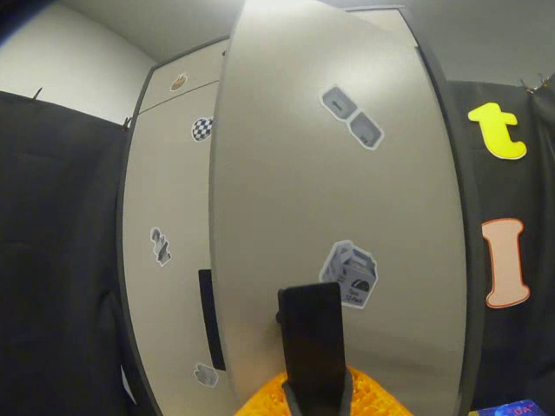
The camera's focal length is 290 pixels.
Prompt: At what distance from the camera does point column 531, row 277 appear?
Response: 571 mm

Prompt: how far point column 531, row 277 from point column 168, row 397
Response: 985 mm

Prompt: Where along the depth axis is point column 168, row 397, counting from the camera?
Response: 236 mm

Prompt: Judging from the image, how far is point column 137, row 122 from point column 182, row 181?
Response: 139 mm

